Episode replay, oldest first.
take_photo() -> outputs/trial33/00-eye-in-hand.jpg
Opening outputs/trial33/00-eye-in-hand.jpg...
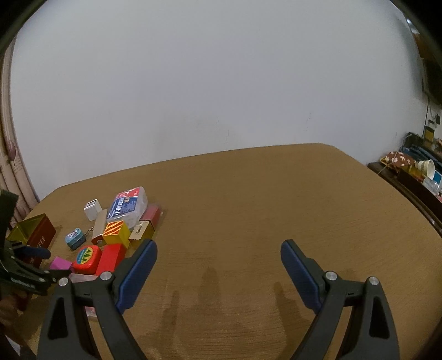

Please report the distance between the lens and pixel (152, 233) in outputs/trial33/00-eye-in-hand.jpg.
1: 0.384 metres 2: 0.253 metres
2
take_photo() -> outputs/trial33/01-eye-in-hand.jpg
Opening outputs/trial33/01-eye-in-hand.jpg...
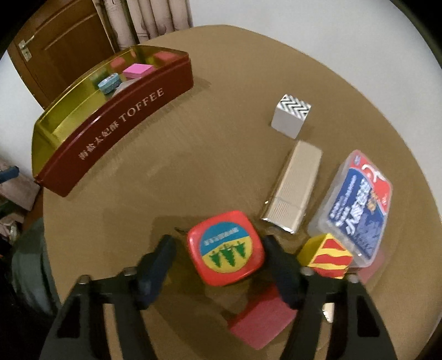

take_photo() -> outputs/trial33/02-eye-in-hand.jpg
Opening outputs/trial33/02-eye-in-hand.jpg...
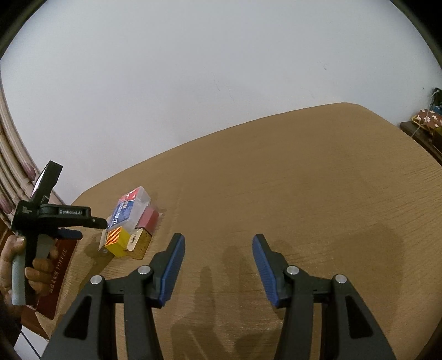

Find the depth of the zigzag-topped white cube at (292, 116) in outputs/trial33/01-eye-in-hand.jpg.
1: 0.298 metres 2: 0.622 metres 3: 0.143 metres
3
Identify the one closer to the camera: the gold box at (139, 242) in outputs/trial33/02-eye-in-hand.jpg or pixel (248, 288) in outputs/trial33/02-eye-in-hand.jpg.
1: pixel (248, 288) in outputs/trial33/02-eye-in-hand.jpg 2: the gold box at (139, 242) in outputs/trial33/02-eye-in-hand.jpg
1
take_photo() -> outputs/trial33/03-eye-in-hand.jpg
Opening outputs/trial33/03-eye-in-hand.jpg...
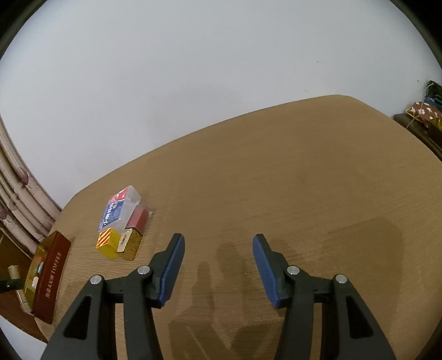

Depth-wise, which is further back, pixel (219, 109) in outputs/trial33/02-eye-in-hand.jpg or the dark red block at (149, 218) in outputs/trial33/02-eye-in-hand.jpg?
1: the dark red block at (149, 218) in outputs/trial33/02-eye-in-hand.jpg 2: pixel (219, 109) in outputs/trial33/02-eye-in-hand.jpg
2
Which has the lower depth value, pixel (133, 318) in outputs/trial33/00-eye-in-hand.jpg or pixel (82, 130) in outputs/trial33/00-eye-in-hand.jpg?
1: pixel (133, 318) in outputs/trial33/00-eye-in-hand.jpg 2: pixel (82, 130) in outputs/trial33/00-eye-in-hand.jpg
1
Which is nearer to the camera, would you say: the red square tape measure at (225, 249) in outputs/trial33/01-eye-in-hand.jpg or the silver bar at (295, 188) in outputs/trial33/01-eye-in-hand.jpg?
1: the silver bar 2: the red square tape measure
2
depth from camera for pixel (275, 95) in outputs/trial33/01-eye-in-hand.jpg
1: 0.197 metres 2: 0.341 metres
1
